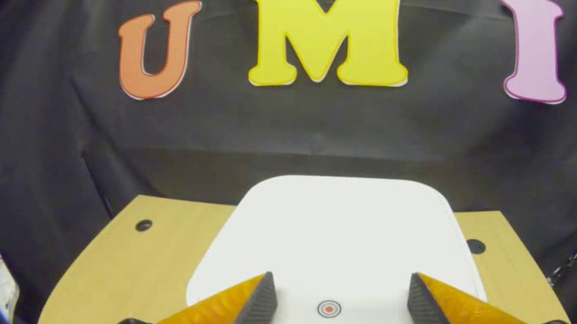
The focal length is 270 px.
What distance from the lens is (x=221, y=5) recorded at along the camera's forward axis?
0.53 meters

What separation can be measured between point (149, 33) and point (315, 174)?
0.67 m

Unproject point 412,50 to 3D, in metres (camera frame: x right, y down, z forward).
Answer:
(0.237, -0.265, 0.458)

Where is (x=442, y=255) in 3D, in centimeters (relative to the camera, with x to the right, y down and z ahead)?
(11.1, 7.9, 16.1)

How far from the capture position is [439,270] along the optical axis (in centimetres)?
14.7

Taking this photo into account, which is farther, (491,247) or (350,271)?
(491,247)

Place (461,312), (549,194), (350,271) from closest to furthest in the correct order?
(461,312), (350,271), (549,194)

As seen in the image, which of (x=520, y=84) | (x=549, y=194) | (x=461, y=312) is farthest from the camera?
(x=549, y=194)

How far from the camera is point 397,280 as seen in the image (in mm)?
146

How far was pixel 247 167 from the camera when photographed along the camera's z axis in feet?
2.26

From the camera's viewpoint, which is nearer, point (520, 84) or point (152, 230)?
point (520, 84)

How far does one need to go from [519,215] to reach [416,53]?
579mm

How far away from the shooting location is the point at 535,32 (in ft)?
1.00

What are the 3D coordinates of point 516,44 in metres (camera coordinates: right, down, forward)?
(0.443, -0.294, 0.344)

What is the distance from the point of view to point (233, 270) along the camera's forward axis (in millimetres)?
170

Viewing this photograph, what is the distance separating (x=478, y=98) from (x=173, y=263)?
2.588ft

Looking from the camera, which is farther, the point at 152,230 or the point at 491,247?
the point at 152,230

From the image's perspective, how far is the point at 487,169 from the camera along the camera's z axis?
0.51m

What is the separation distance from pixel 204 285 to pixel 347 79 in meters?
0.51

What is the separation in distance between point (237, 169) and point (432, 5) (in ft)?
2.10

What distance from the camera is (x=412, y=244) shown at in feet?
0.58

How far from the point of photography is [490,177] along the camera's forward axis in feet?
1.68

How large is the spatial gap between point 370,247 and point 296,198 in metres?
0.10
